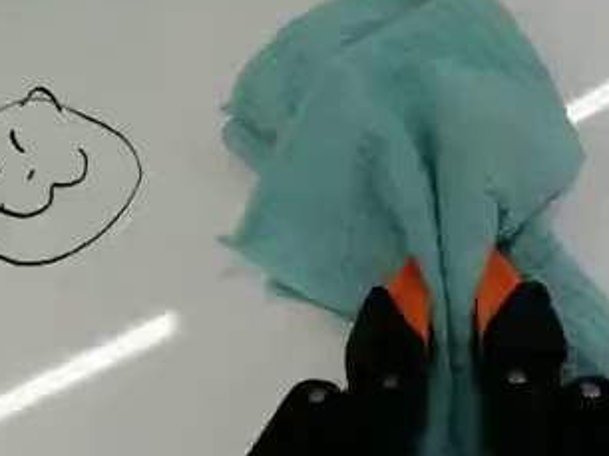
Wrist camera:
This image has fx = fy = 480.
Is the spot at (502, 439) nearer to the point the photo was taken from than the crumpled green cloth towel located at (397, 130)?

Yep

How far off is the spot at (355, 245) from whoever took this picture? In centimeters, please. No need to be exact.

20 centimeters

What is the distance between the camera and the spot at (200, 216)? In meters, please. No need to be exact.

0.27 meters

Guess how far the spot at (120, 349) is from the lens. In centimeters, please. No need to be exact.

26 centimeters

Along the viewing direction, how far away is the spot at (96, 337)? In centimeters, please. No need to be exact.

26 centimeters

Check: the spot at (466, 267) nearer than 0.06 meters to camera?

Nope

